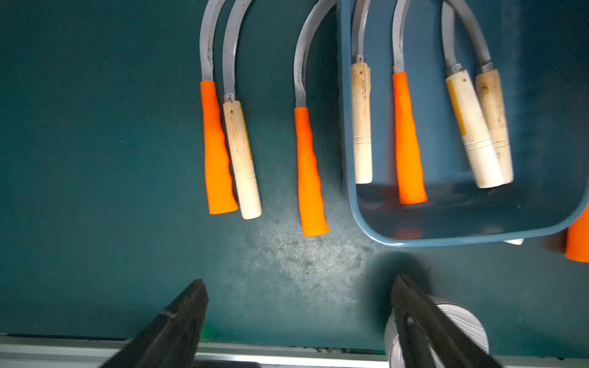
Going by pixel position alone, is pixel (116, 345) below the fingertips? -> yes
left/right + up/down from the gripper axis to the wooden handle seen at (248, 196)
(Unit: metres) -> left 0.050 / down 0.035
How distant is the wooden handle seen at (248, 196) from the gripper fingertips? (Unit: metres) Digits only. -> 0.155
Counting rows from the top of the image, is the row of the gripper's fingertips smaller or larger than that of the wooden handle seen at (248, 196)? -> larger
